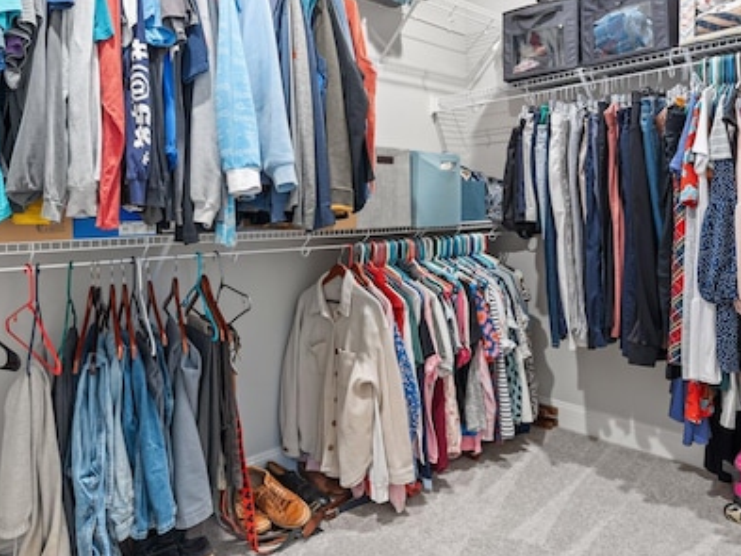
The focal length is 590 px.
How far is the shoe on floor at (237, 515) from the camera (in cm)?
195.7
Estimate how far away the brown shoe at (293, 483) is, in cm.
221.7
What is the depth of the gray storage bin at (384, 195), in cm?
237.3
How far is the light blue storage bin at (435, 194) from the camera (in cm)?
253.1
